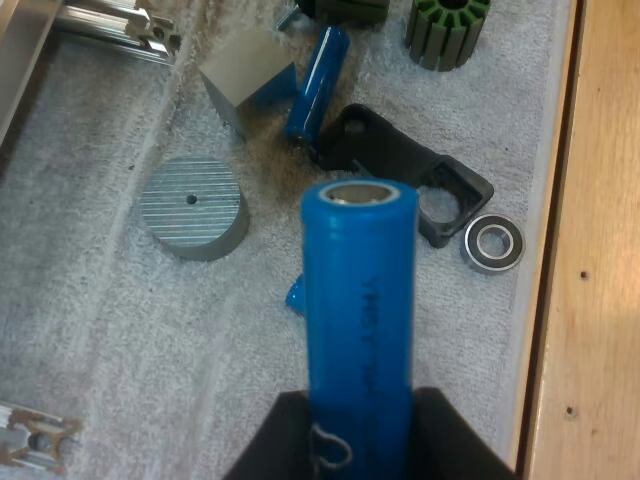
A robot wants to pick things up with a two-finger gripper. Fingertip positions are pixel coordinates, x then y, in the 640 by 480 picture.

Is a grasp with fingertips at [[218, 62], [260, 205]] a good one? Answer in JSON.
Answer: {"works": false, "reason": "finger_hits_object"}

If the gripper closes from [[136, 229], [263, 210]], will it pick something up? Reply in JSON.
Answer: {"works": true}

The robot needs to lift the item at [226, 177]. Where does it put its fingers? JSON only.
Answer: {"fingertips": [[142, 251], [257, 178]]}

